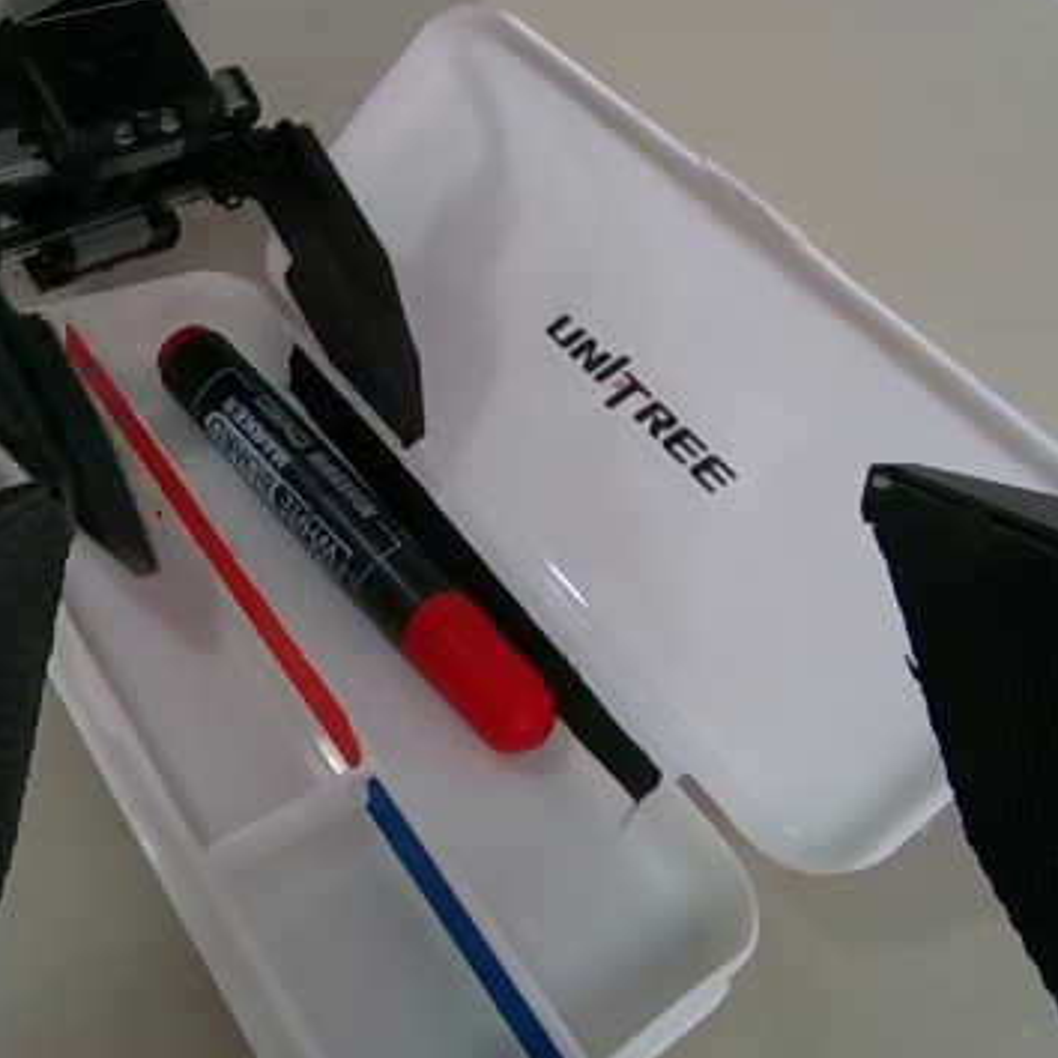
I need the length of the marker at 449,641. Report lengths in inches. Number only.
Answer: 5.0
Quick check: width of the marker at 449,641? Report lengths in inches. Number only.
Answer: 0.7
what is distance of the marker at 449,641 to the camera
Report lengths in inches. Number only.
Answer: 9.6
